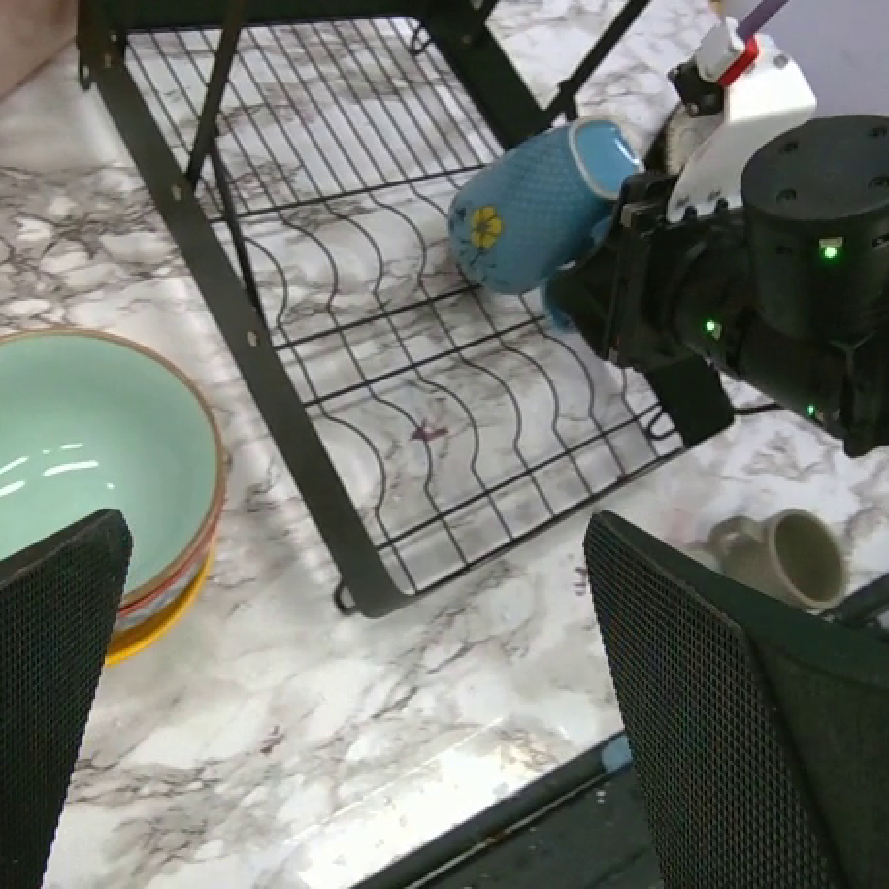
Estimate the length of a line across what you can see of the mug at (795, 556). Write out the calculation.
Physical size ≈ 9.0 cm
Edges: (720, 524), (846, 579)
Apparent size = sqrt((846 - 720)^2 + (579 - 524)^2) = 137 px
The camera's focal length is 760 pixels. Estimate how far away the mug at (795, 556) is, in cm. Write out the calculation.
Distance = focal length * physical size / apparent size = 760 * 9.0 / 137 = 49.9 cm
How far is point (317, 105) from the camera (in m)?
0.554
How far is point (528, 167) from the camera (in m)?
0.421
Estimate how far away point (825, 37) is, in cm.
78.8
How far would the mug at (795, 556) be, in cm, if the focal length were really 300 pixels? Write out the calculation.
Distance = focal length * physical size / apparent size = 300 * 9.0 / 137 = 19.7 cm
